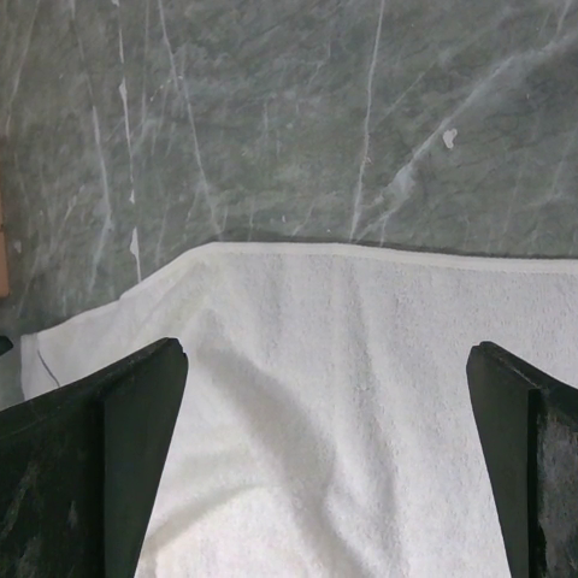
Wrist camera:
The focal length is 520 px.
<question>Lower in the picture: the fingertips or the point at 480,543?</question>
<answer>the point at 480,543</answer>
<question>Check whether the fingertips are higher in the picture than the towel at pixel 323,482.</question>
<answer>yes</answer>
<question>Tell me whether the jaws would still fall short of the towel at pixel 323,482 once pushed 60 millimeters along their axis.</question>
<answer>no</answer>
